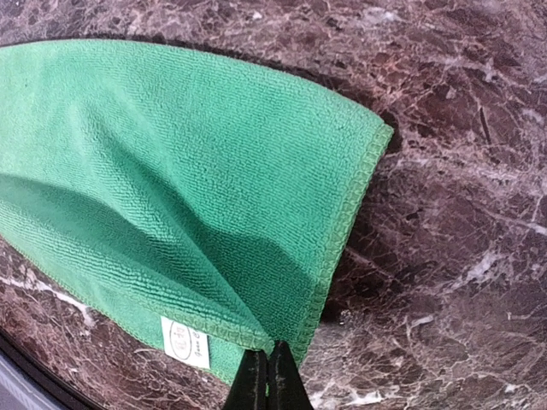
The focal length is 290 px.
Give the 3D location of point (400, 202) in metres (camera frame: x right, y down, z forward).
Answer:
(0.057, -0.002, 0.114)

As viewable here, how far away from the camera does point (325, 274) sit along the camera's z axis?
0.393ft

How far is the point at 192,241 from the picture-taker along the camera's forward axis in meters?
0.128

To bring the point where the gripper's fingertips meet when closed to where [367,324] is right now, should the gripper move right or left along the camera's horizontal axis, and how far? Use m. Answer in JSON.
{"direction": "right", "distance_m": 0.048}

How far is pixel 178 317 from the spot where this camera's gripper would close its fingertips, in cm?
4.0

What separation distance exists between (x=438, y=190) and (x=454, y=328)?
0.229 ft

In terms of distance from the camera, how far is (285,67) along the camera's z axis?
117 mm

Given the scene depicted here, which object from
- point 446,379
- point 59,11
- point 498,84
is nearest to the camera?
point 498,84

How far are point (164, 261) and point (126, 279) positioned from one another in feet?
0.063

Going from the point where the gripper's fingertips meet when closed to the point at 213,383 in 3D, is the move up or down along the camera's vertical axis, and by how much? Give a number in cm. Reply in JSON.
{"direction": "down", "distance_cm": 5.1}

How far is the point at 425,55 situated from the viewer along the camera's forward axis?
0.103 metres

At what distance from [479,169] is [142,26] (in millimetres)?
181

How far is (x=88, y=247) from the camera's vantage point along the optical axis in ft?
0.404

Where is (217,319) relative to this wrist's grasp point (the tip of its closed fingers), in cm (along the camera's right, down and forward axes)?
(-1.8, -1.0, 0.8)

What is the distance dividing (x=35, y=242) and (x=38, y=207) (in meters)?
0.021

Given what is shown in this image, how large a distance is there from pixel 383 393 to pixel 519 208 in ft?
0.382

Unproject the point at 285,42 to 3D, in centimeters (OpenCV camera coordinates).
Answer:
(0.9, -7.2, 11.5)

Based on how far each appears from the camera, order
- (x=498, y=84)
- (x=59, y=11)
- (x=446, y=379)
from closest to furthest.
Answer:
(x=498, y=84), (x=446, y=379), (x=59, y=11)

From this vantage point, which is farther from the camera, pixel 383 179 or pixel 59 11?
pixel 59 11

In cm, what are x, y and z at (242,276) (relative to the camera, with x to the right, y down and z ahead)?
(-1.0, 3.1, 12.7)

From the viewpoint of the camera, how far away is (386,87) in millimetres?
110

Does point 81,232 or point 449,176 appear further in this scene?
point 81,232

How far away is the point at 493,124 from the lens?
100 mm

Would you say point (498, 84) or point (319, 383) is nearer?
point (498, 84)

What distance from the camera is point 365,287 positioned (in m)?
0.122

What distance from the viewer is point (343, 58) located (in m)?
0.112

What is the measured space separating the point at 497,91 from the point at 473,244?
71mm
